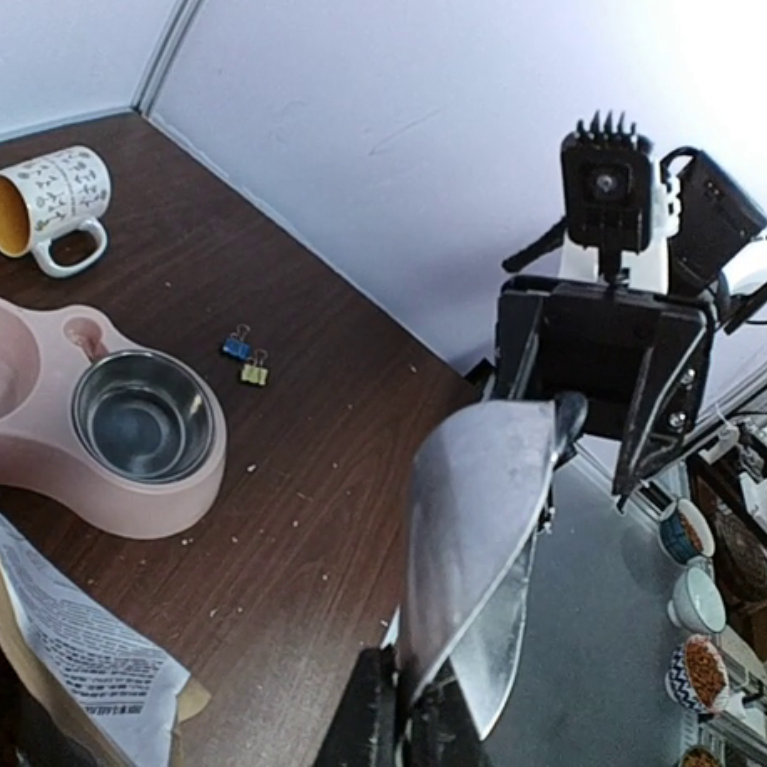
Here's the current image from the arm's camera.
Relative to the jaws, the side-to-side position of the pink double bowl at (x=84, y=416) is 244 millimetres left.
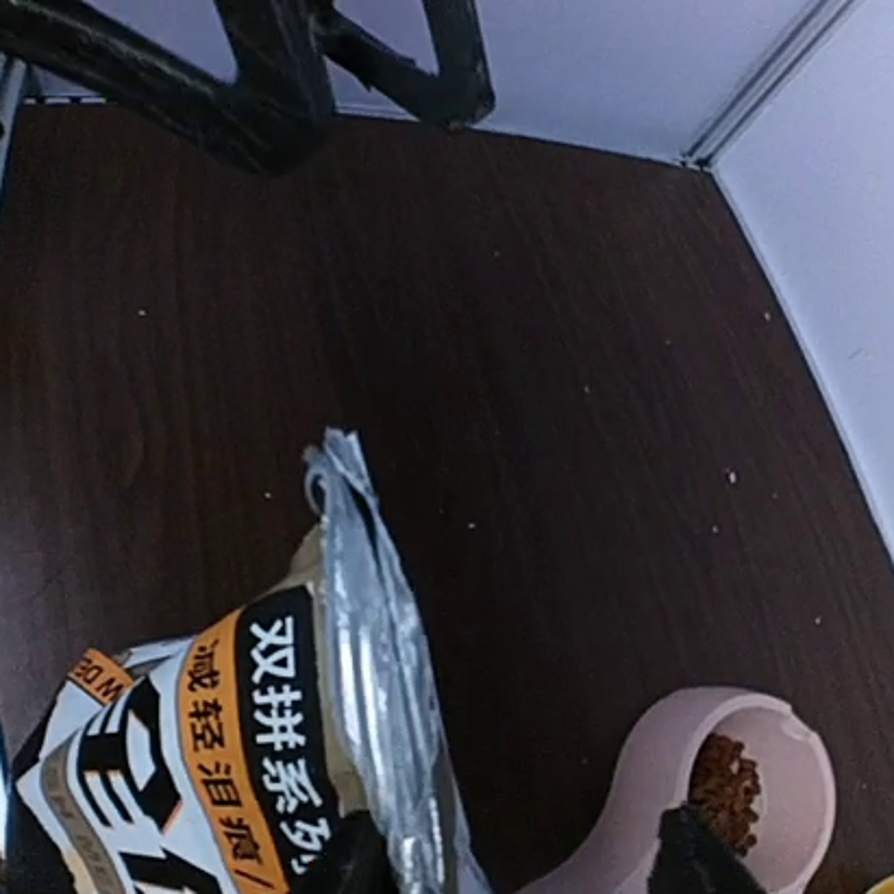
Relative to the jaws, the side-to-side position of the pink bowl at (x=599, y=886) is 45 millimetres right.
